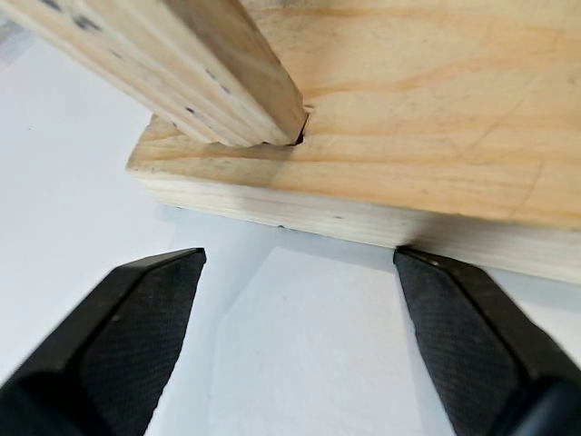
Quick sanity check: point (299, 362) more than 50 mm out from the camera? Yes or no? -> Yes
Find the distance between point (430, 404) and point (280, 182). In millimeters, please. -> A string stretched from point (430, 404) to point (280, 182) would measure 78 mm.
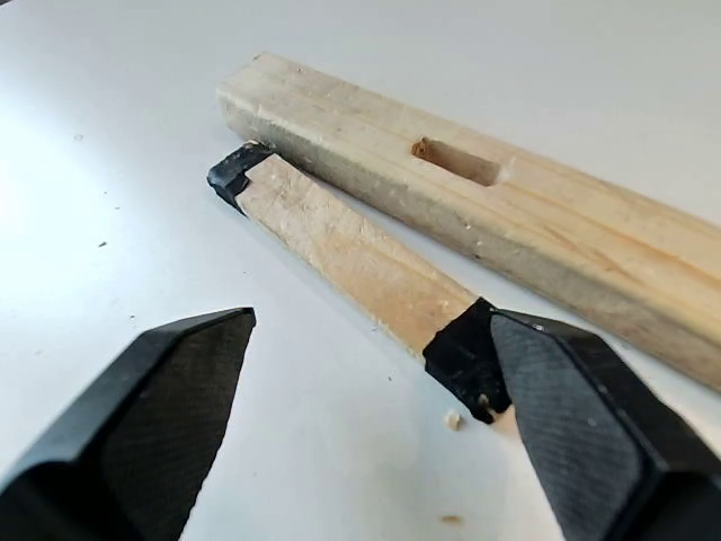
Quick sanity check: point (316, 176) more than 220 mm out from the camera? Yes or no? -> No
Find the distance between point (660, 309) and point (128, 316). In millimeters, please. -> A string stretched from point (660, 309) to point (128, 316) would measure 191 mm.
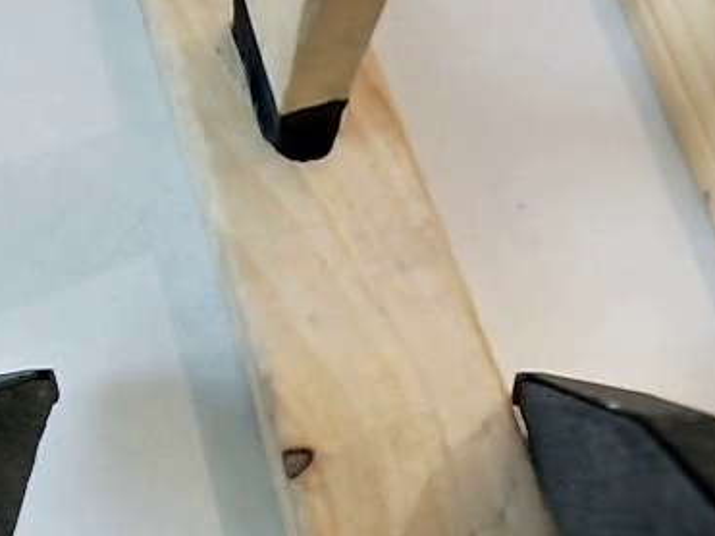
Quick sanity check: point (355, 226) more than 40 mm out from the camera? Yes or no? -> Yes
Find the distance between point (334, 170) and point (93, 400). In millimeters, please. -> A string stretched from point (334, 170) to point (93, 400) would measure 62 mm.
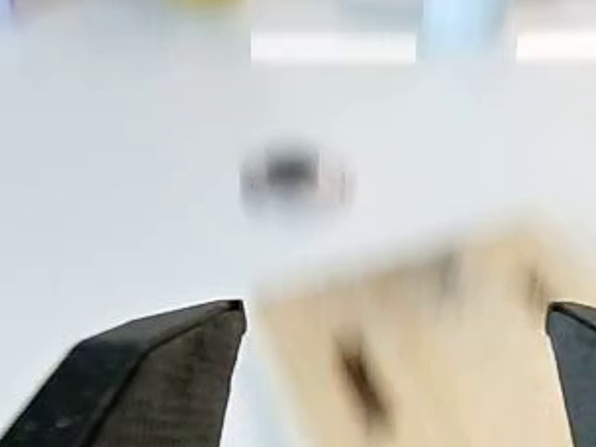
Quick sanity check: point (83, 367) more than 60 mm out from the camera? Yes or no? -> Yes
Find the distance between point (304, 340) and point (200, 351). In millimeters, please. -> A string stretched from point (304, 340) to point (200, 351) would measure 144 mm.
